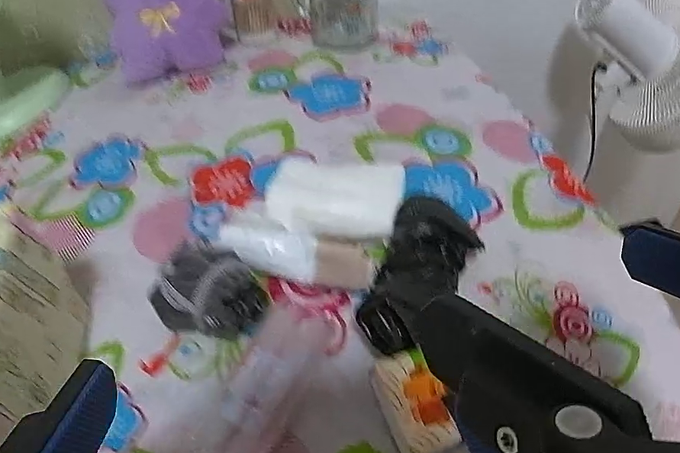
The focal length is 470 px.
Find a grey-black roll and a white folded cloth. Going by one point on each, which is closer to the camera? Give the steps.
Grey-black roll: pixel (205, 293), depth ~ 24.4 cm
White folded cloth: pixel (339, 194), depth ~ 29.9 cm
Depths: 24.4 < 29.9
Answer: grey-black roll
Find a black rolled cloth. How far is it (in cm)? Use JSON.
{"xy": [419, 255], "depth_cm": 25.4}
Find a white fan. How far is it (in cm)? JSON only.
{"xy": [659, 64], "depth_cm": 48.9}
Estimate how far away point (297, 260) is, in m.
0.275
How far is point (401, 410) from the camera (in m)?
0.198
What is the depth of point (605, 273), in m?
0.261
